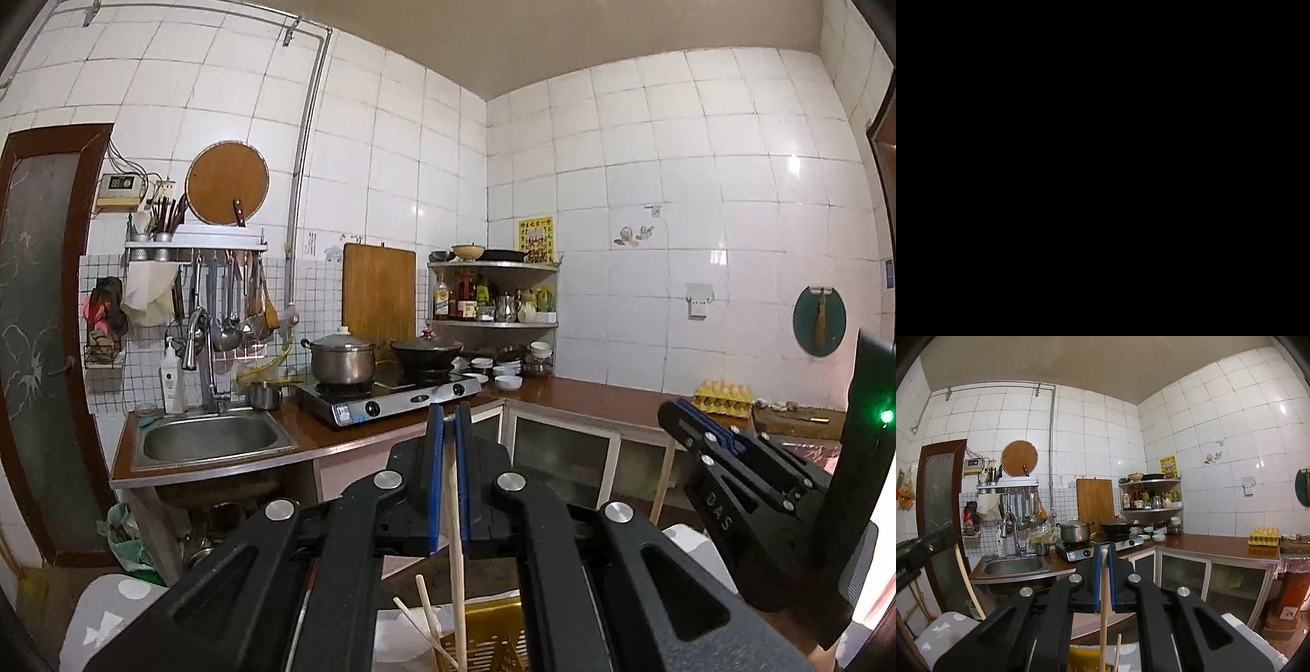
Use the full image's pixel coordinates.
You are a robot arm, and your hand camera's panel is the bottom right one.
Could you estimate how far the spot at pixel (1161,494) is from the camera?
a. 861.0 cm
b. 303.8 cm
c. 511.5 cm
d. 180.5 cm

d.

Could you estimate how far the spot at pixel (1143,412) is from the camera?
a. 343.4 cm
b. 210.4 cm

b.

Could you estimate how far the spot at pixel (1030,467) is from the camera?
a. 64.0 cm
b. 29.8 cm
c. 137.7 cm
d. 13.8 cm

c.

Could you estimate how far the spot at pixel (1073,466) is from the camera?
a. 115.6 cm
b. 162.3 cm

b.

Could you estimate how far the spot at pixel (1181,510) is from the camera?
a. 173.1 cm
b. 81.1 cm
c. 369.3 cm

a.

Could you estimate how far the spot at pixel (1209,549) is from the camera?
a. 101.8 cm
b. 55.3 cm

a.

